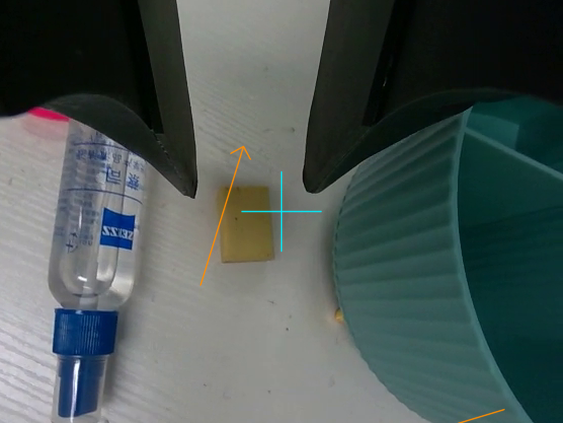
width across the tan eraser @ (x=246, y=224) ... 2.3 cm.
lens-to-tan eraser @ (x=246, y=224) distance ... 17.2 cm.
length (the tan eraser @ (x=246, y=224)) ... 3.4 cm.
